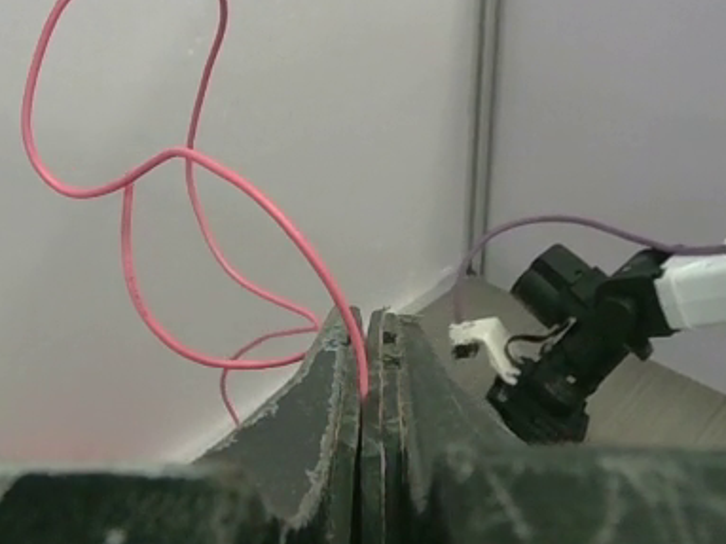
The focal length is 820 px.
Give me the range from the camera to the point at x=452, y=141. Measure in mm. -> That's 1152mm.
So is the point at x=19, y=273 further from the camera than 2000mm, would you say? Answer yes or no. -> No.
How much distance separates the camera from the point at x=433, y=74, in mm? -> Maybe 1061mm.
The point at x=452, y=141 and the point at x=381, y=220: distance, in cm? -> Straight line: 16.1cm.
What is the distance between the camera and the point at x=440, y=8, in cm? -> I'd say 102.2cm.
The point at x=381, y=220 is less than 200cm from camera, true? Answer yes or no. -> Yes.
